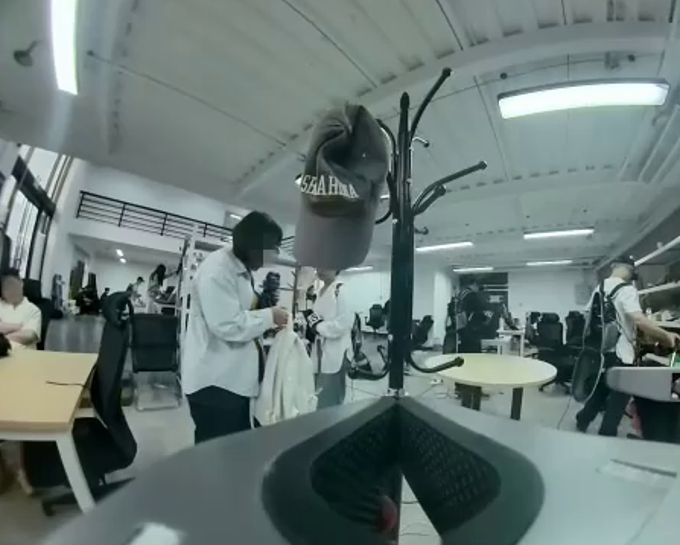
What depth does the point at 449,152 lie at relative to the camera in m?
2.172

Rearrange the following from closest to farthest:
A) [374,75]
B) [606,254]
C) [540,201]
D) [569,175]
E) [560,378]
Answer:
[374,75]
[569,175]
[560,378]
[540,201]
[606,254]

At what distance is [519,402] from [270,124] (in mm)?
3222

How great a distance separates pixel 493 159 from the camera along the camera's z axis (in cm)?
206.4

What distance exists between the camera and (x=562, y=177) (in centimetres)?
189.5

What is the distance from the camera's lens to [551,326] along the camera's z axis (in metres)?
2.560

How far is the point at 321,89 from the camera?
1672 millimetres

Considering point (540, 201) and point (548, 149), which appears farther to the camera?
point (540, 201)

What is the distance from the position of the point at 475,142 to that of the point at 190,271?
3398mm

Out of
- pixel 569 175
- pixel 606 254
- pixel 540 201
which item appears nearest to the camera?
pixel 569 175

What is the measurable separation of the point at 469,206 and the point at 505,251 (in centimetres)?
205.5

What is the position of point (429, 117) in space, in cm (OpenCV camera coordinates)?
(74.6, -143.6, 177.2)

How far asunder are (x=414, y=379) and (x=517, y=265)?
3.673 metres

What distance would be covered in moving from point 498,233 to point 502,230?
13.4 cm

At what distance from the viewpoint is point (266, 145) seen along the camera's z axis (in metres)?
2.459

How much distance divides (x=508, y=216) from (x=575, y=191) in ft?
4.323

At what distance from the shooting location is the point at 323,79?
62.17 inches

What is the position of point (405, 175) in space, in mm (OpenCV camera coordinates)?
(141, -224, 488)

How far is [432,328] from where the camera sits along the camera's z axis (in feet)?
15.907

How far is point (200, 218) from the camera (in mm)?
5830

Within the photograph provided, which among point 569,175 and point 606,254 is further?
point 606,254

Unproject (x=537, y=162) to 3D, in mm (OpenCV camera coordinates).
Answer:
(2172, -1344, 1871)

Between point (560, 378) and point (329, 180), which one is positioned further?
point (560, 378)
